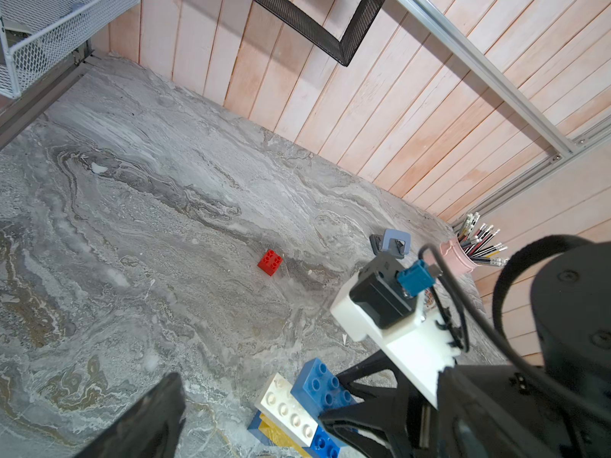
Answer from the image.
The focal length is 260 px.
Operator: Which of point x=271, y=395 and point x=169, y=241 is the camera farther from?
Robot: point x=169, y=241
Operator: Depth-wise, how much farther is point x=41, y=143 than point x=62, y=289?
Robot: 0.080 metres
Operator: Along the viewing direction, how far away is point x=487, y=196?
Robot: 0.880 metres
